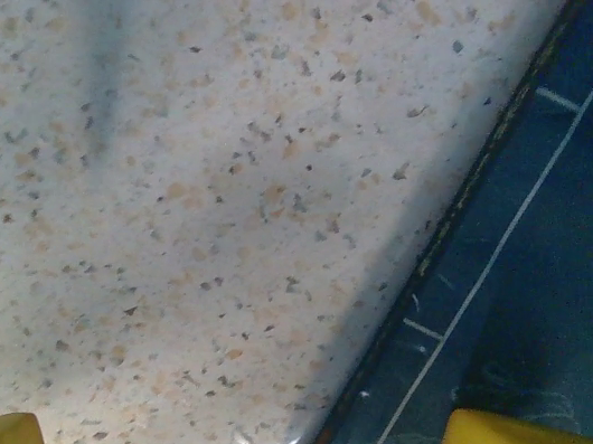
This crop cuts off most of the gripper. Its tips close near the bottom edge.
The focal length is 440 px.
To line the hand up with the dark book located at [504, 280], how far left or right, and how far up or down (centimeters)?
right by 5.4, then up by 3.1
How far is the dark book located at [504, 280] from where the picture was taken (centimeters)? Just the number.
9.0
